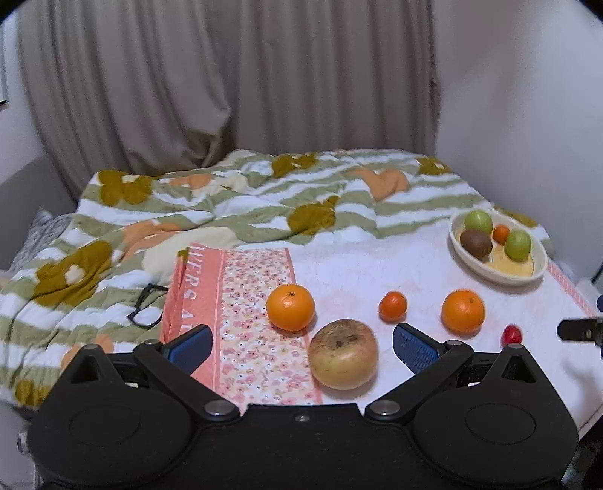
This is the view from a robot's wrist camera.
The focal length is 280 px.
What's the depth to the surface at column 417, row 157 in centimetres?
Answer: 122.3 cm
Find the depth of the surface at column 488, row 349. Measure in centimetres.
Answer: 28.8 cm
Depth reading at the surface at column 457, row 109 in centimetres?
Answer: 108.6 cm
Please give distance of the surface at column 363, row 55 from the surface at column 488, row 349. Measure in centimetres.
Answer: 144.5 cm
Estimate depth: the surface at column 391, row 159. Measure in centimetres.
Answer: 122.8 cm
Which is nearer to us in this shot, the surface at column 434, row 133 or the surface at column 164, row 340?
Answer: the surface at column 164, row 340
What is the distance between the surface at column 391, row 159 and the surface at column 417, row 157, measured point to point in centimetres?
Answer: 13.9 cm
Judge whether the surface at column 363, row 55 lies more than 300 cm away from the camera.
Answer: no
